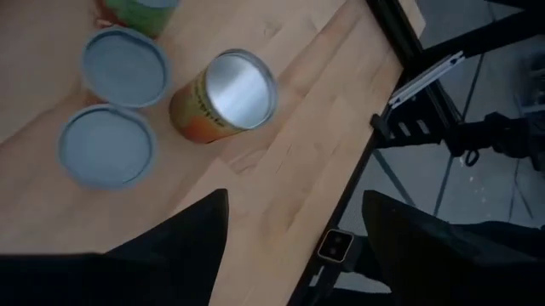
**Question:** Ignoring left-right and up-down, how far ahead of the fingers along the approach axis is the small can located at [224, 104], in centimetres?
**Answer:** 12.1 cm

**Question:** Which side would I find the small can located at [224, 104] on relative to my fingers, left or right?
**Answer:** left

